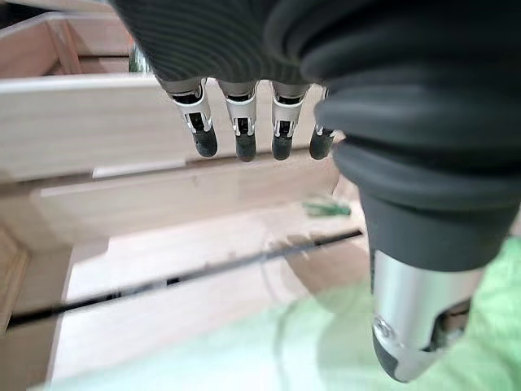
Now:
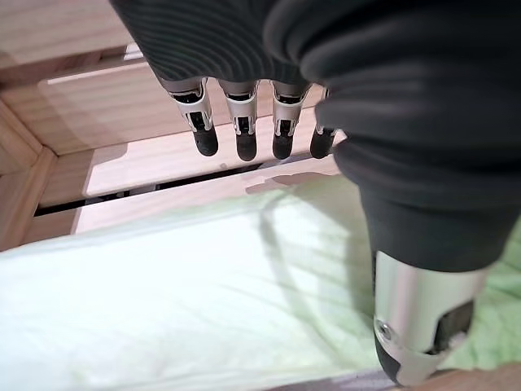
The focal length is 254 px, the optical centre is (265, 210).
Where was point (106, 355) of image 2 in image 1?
out of view
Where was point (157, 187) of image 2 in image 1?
[140, 288]
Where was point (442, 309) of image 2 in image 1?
on the gripper
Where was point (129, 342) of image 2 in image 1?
out of view
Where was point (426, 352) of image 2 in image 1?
on the gripper
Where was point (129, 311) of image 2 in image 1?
out of view
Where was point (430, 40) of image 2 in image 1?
on the gripper
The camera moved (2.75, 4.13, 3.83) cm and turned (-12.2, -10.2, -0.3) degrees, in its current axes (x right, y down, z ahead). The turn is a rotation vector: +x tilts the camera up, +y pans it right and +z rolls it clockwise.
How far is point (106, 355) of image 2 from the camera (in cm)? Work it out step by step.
Same point in image 1: out of view, so can't triangulate
Depth ≈ 13.5 cm
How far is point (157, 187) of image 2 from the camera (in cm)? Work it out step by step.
Same point in image 1: (140, 288)
Lens distortion: small
With the camera's turn undone = (140, 288) rotated by (12.2, 10.2, 0.3) degrees = (196, 228)
Shift in y = 228 − 187 = 41 px
Pixels from centre = 228 − 210 = 18 px
Depth = (focal length × move down − pixels from centre × move ahead) ÷ shift = (254 × 4.13 − 18 × 3.83) ÷ 41 = (1049.02 − 68.94) ÷ 41 = 980.08 ÷ 41 = 23.9 cm
